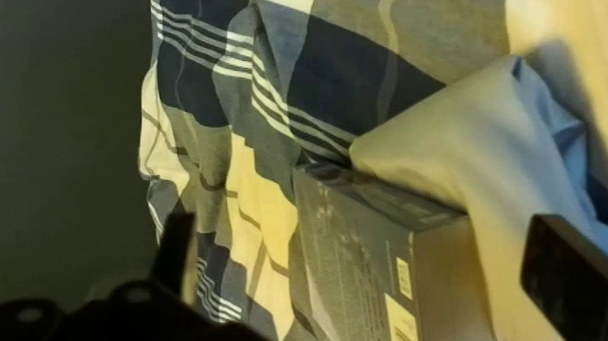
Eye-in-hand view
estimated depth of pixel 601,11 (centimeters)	21
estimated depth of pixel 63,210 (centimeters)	210
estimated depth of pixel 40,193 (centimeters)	203
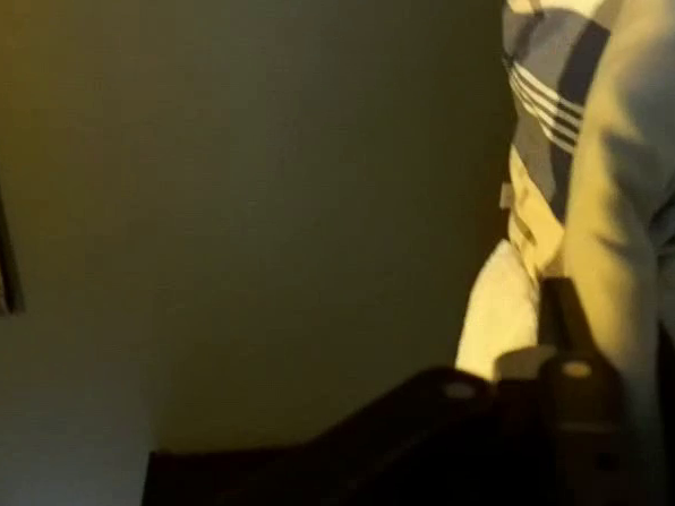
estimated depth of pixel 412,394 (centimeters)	12
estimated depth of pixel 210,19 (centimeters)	182
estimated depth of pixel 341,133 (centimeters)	193
